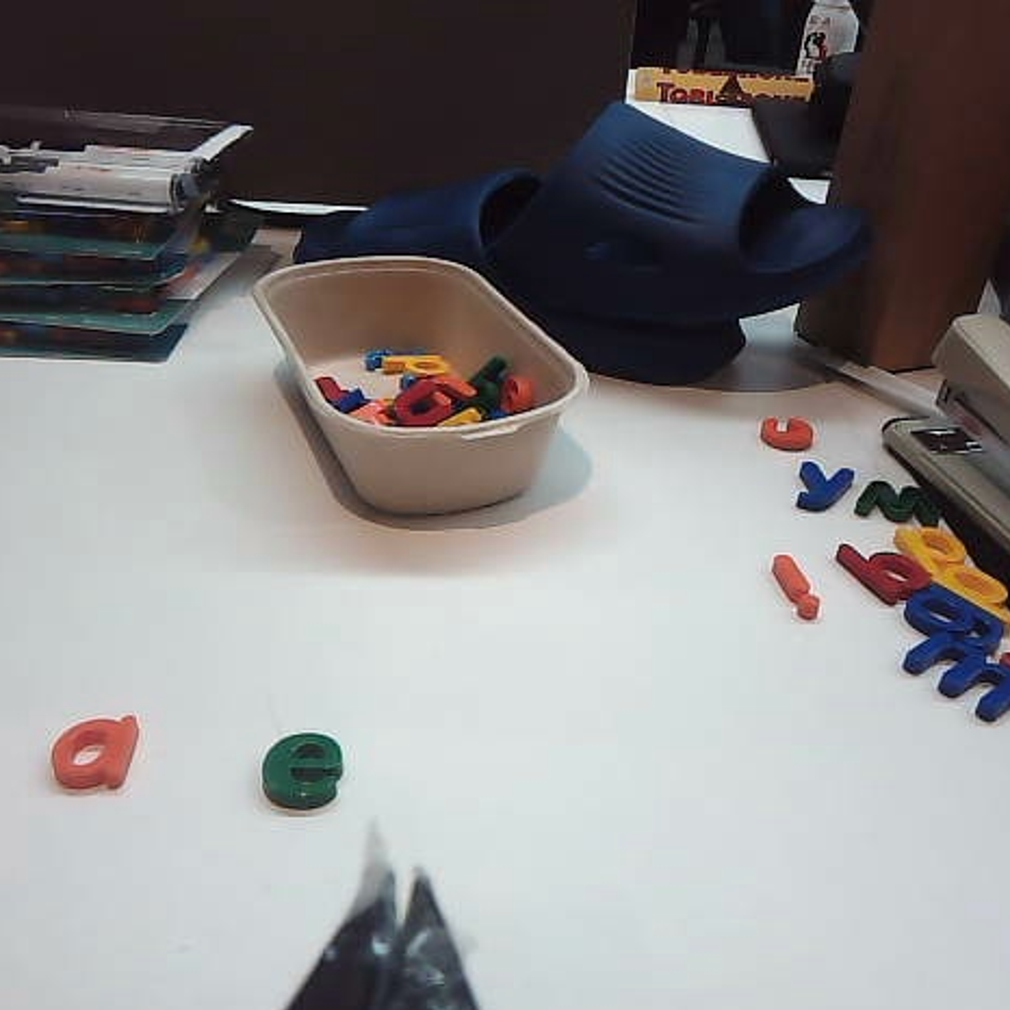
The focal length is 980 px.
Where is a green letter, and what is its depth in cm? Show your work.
Position in the image: (304, 770)
Edges: (261, 772), (343, 772)
Size in pixels = 343 - 261 = 82 px
Real size ≈ 2.3 cm
Depth = focal length · real size / size in pixels = 980 · 2.3 / 82 = 27.5 cm
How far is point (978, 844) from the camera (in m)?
0.27
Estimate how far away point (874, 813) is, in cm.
28.1
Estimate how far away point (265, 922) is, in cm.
24.4
